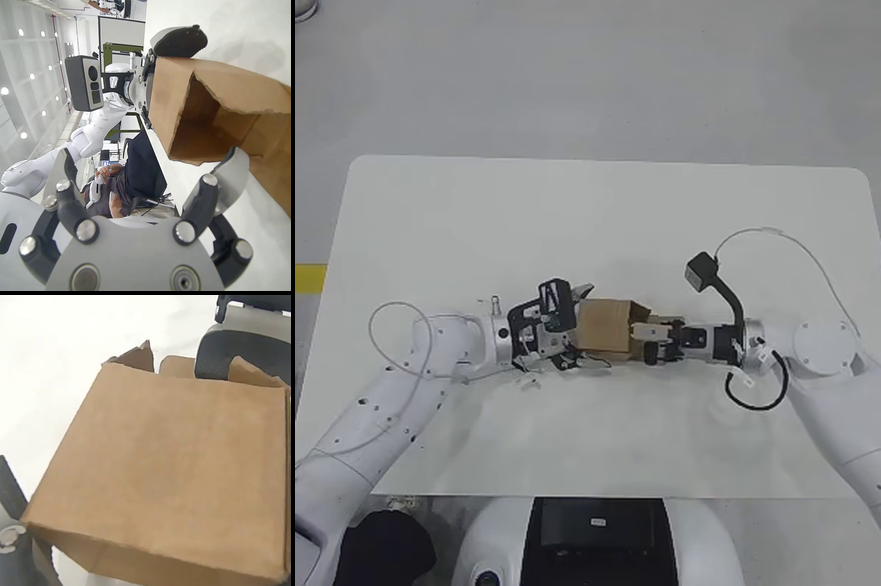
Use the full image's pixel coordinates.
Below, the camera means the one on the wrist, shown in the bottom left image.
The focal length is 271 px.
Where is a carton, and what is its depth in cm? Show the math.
Location: (169, 467)
Opposite edges: (59, 446), (290, 505)
Span in the image = √((290 − 59)² + (505 − 446)²) = 238 px
Real span ≈ 8.0 cm
Distance = focal length × real span / span in the image = 271 × 8.0 / 238 = 9.1 cm
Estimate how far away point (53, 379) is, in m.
0.24
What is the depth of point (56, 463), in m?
0.09
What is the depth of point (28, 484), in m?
0.18
